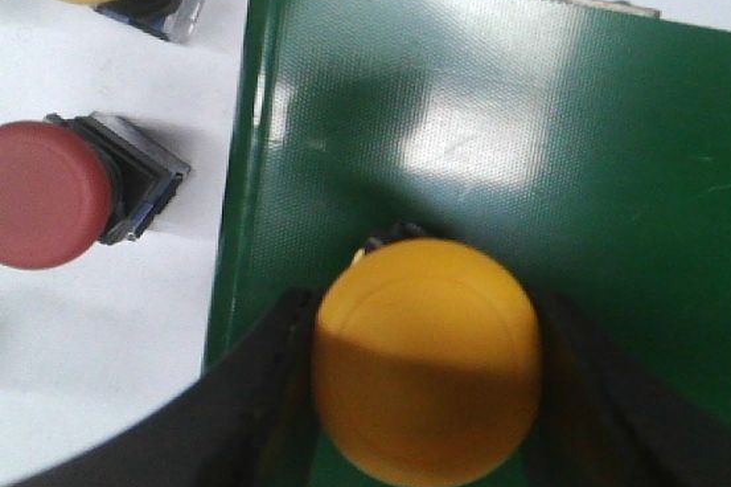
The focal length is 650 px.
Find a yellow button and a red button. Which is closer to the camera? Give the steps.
Yellow button: at (427, 352), depth ≈ 10.5 cm
Red button: at (54, 177), depth ≈ 16.6 cm
Compare the depths: 10.5 < 16.6
Answer: yellow button
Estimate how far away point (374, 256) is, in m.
0.115
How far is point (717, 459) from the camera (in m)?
0.069
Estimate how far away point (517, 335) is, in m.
0.109
